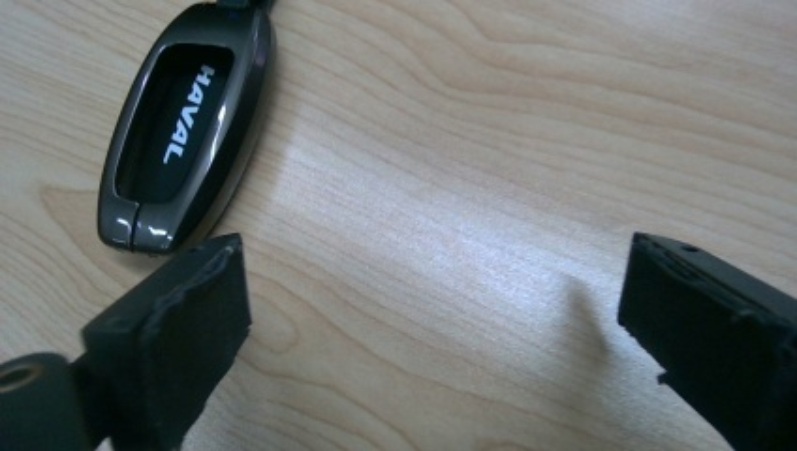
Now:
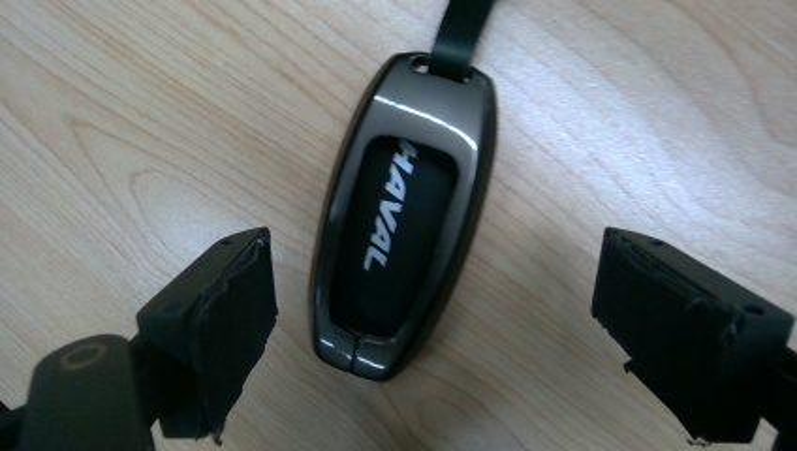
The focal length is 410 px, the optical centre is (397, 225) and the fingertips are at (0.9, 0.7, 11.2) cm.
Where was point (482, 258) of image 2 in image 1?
[278, 153]
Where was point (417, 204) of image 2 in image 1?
[209, 100]
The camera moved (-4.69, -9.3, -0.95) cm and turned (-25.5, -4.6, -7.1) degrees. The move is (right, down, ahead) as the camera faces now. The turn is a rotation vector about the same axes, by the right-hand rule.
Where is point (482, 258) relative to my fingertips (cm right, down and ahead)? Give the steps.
Same point in image 1: (278, 153)
Lens distortion: small
Corrected for the turn = (278, 153) rotated by (25.5, 4.6, 7.1) degrees = (316, -79)
Parallax in y = -79 − 258 = -337 px
Pixels from centre = -79 − 225 = -304 px
Depth = (focal length × move down − pixels from centre × move ahead) / parallax = (410 × (-9.3) − (-304) × (-0.95)) / (-337) = (-3813 − 288.8) / (-337) = -4101.8 / (-337) = 12.2 cm
Right of the camera = (x − centre x) × depth / focal length = (482 − 397) × 12.2 / 410 = 2.5 cm
Down from the camera = (y − centre y) × depth / focal length = (258 − 225) × 12.2 / 410 = 1.0 cm
From the fingertips = (right, down, depth) − fingertips = (2.5, 1.0, 12.2) − (0.9, 0.7, 11.2) = (1.6, 0.3, 1.0) cm
Between the fingers? maybe
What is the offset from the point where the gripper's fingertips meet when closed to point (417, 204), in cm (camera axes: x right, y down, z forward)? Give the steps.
Same point in image 1: (209, 100)
Lens distortion: small
Corrected for the turn = (209, 100) rotated by (25.5, 4.6, 7.1) degrees = (232, -169)
Parallax in y = -169 − 204 = -373 px
Pixels from centre = -169 − 225 = -394 px
Depth = (focal length × move down − pixels from centre × move ahead) / parallax = (410 × (-9.3) − (-394) × (-0.95)) / (-373) = (-3813 − 374.3) / (-373) = -4187.3 / (-373) = 11.2 cm
Right of the camera = (x − centre x) × depth / focal length = (417 − 397) × 11.2 / 410 = 0.5 cm
Down from the camera = (y − centre y) × depth / focal length = (204 − 225) × 11.2 / 410 = -0.6 cm
From the fingertips = (right, down, depth) − fingertips = (0.5, -0.6, 11.2) − (0.9, 0.7, 11.2) = (-0.4, -1.3, 0.0) cm
Between the fingers? maybe
